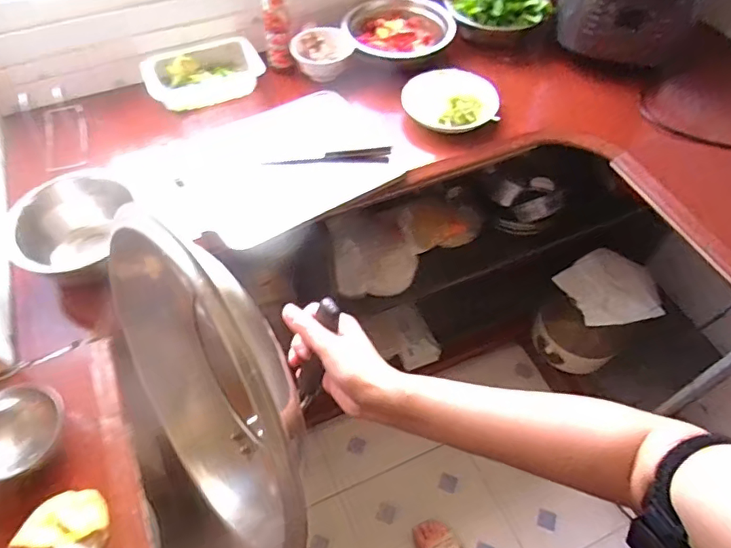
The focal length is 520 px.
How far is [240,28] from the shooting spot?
1066mm

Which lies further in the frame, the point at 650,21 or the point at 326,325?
the point at 650,21

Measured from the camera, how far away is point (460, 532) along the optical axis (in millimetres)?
1348

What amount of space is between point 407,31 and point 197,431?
2.965 ft

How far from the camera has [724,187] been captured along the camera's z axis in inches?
42.36

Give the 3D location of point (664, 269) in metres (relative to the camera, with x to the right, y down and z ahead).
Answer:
(0.813, -0.012, 1.431)

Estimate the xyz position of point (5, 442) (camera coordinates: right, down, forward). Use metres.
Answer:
(-0.432, 0.202, 0.618)

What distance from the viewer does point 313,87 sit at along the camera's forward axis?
3.572 ft

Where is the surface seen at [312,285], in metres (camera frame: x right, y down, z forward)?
(-0.115, 0.025, 1.136)

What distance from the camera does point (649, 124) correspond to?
3.524 ft

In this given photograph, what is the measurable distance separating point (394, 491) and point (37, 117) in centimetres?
117.2

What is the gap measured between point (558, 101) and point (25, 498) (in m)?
1.21

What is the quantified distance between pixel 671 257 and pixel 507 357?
521mm

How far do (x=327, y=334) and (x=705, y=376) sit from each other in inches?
40.09

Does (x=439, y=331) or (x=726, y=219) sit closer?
(x=726, y=219)

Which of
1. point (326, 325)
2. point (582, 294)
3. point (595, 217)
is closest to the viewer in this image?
point (326, 325)

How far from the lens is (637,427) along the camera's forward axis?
38.2cm

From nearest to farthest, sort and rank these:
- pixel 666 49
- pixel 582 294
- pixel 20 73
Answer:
pixel 20 73 < pixel 666 49 < pixel 582 294

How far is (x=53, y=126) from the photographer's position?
0.92 meters

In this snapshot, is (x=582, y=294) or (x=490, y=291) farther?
(x=490, y=291)

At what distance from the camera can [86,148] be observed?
0.96 metres

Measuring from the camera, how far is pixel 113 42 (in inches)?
40.29

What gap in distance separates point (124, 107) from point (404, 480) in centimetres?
111.1
